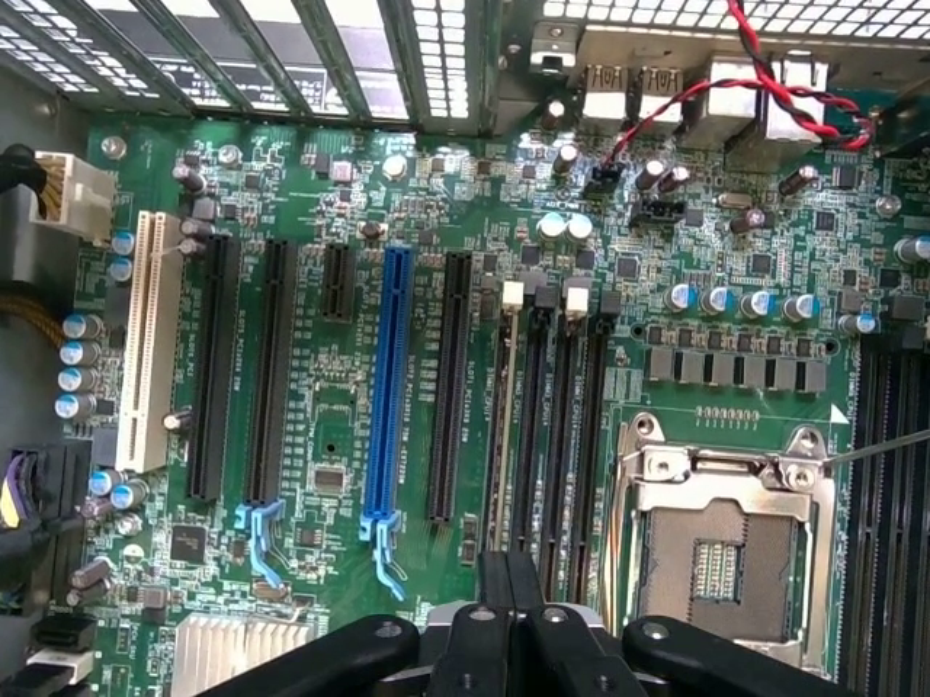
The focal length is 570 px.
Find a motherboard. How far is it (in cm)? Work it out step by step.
Pixel: (385, 356)
Edge pixels: (57, 407), (855, 413)
Apparent size = √((855 − 57)² + (413 − 407)²) = 798 px
Actual size ≈ 27.3 cm
Distance = focal length × actual size ÷ apparent size = 570 × 27.3 ÷ 798 = 19.5 cm
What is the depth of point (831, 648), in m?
0.19
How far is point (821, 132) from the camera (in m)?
0.10
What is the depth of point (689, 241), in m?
0.20
